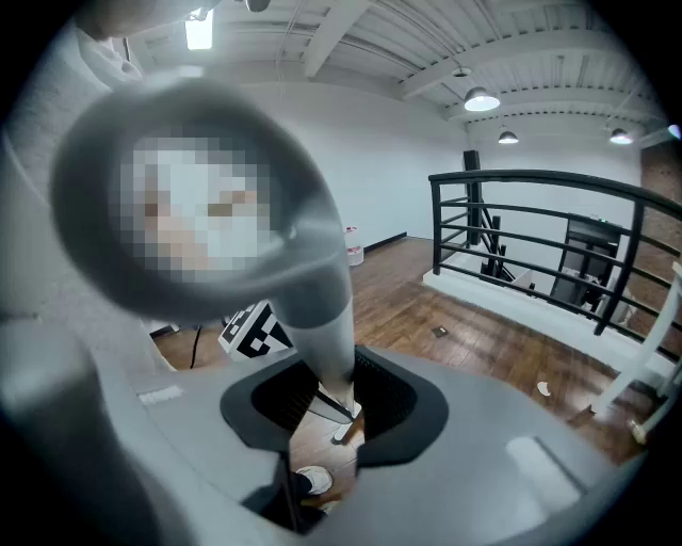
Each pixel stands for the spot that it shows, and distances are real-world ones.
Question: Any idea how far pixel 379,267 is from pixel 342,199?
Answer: 112.3 centimetres

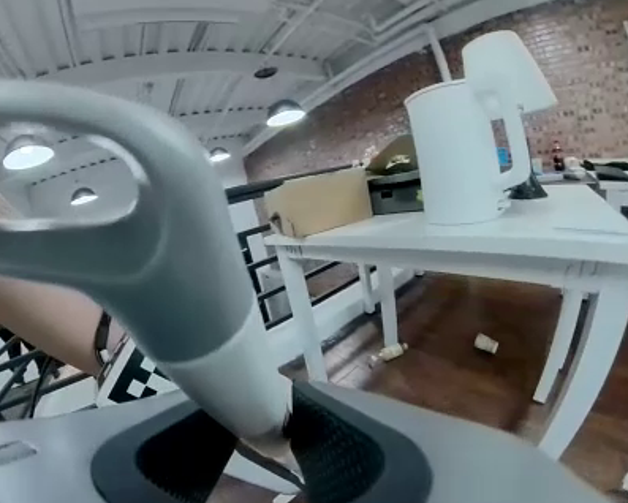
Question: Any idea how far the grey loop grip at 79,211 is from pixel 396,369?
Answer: 608.6 centimetres

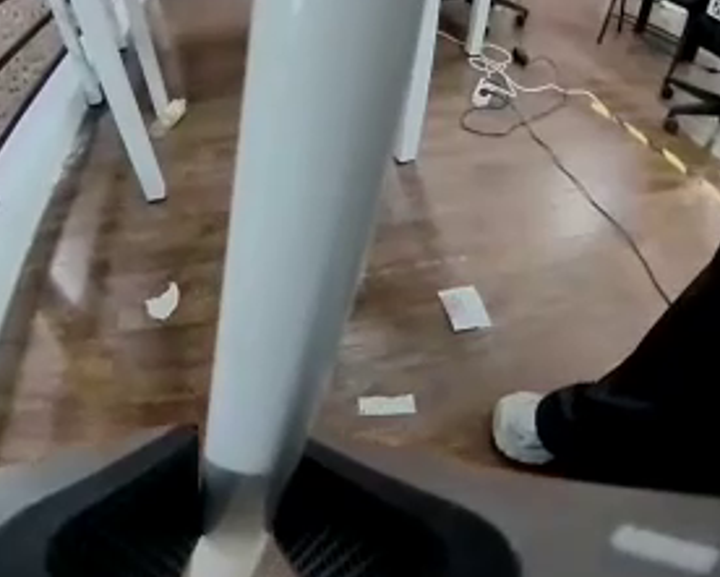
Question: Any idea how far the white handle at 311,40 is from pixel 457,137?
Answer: 135.9 centimetres

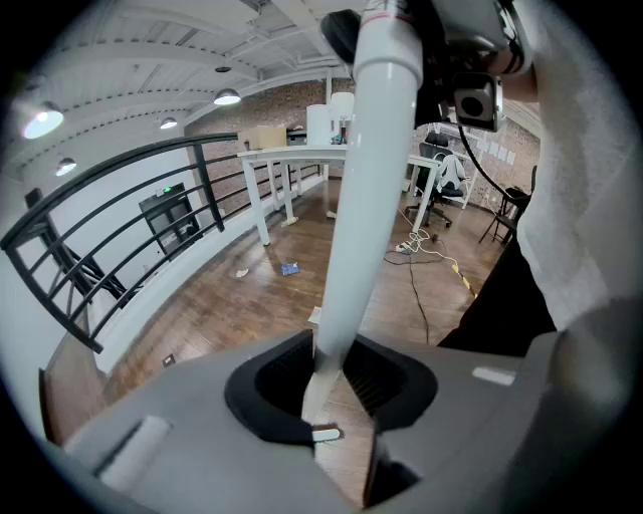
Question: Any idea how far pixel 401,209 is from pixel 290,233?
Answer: 168.7 centimetres

